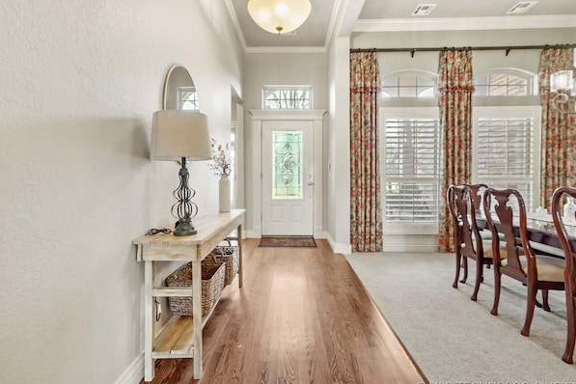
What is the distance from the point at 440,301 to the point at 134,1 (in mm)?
3163

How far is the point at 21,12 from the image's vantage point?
3.00ft

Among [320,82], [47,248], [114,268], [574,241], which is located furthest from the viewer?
[320,82]

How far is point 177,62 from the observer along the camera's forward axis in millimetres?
2177

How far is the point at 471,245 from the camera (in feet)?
9.39

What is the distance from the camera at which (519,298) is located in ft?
8.95

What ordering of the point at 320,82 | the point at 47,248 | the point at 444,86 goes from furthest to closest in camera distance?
the point at 320,82, the point at 444,86, the point at 47,248

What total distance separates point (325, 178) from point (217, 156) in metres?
2.44

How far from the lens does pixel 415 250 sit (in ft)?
15.0

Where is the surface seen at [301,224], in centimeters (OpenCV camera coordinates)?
(24, 58, 539)

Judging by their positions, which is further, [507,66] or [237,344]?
[507,66]

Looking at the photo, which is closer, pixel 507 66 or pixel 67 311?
pixel 67 311

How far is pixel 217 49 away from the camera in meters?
3.34

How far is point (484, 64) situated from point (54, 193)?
5497mm

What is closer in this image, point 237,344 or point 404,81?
point 237,344

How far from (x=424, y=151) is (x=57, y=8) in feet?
14.9

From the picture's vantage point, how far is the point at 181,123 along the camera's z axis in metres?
1.58

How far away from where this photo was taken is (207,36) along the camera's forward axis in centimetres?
296

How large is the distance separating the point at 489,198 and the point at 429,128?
2.27 m

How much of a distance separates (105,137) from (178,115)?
0.39m

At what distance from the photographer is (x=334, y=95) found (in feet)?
14.5

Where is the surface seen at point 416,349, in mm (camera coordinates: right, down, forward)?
(816, 1004, 1906)

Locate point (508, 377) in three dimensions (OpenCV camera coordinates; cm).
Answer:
(121, 102, 164)
